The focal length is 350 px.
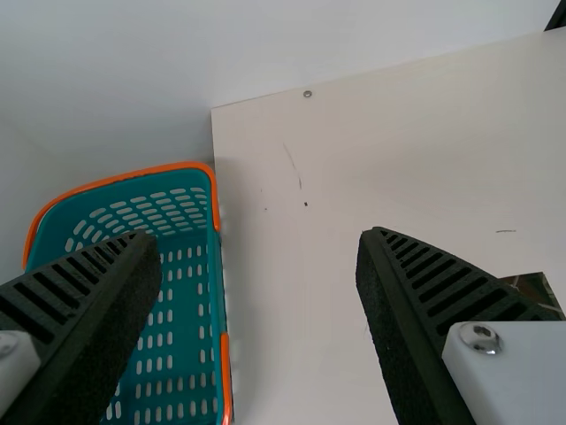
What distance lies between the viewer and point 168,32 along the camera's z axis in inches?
18.04

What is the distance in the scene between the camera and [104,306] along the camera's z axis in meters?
0.08

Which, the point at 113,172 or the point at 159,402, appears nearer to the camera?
the point at 159,402

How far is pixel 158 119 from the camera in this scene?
58.2cm

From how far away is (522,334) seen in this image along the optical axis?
0.217ft

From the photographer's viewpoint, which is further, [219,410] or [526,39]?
[526,39]

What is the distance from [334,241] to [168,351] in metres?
0.31

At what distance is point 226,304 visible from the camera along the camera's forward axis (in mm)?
438

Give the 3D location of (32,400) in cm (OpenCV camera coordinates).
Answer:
(-4.4, 3.4, 6.0)

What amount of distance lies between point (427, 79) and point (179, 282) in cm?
52.0

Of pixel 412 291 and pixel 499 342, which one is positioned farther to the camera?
pixel 412 291

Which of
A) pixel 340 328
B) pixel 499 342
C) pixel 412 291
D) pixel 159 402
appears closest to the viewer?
pixel 499 342

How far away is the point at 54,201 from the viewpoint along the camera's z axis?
1.503ft

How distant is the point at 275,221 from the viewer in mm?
478

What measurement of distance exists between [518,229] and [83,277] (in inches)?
18.82

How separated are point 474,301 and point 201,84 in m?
0.53

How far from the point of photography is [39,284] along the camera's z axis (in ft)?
0.28

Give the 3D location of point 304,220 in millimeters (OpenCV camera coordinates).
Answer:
(29, 19, 472)

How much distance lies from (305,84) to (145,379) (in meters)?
0.52

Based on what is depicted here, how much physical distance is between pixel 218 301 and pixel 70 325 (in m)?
0.32

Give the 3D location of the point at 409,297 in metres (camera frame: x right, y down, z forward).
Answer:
(0.031, 0.023, 0.085)

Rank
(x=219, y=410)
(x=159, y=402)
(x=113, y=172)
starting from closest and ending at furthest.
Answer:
(x=219, y=410) < (x=159, y=402) < (x=113, y=172)

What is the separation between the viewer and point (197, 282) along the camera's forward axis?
57.0 centimetres
